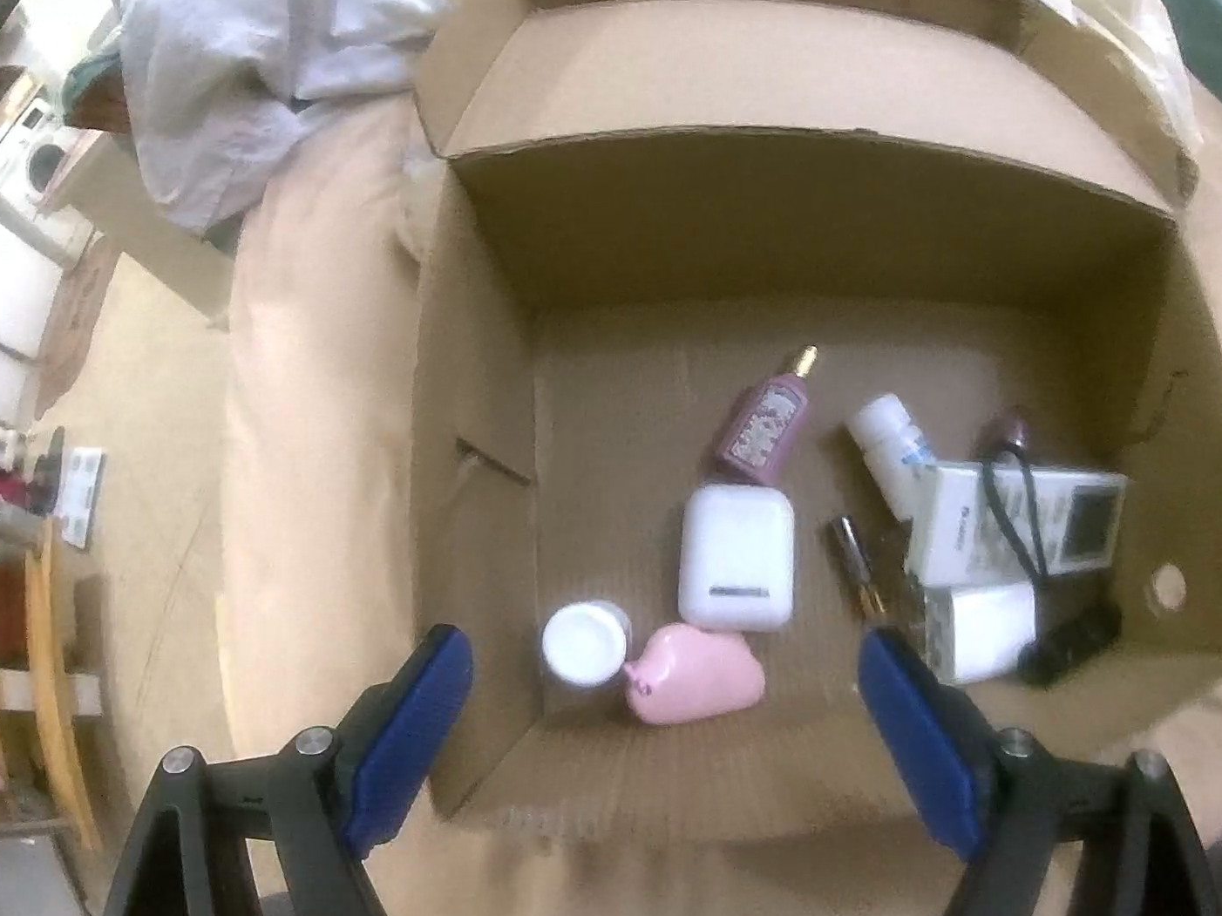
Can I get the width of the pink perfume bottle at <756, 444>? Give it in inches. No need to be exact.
I'd estimate 1 inch.

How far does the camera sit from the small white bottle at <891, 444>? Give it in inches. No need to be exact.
Maybe 8 inches.

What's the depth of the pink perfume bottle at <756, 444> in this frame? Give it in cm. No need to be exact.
Close to 20 centimeters.

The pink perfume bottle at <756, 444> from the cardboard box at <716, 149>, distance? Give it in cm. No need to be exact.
11 centimeters or so.

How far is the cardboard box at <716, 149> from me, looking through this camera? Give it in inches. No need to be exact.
It's 5 inches away.

